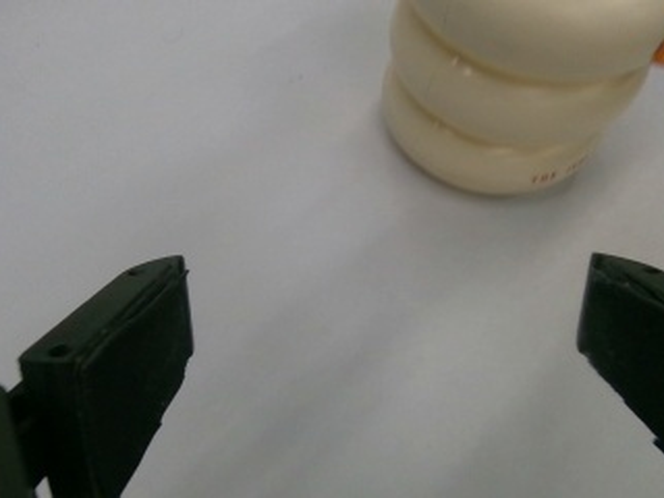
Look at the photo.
The straight-line distance between the point at [40, 268] and the cup at [519, 94] is 19.8 cm.
The straight-line distance between the point at [285, 202] and the point at [615, 88] is 13.4 cm.
The straight-line distance between the point at [318, 413] and the point at [1, 210] is 16.7 cm.
The straight-line distance between the point at [530, 218] and the point at [403, 366] is 9.2 cm.
The nearer to the camera, of the point at [285, 202] and the point at [318, 413], is the point at [318, 413].
Looking through the camera, the point at [530, 218] is about 20.4 cm away.
As for the point at [40, 268] and the cup at [519, 94], the farther away is the point at [40, 268].
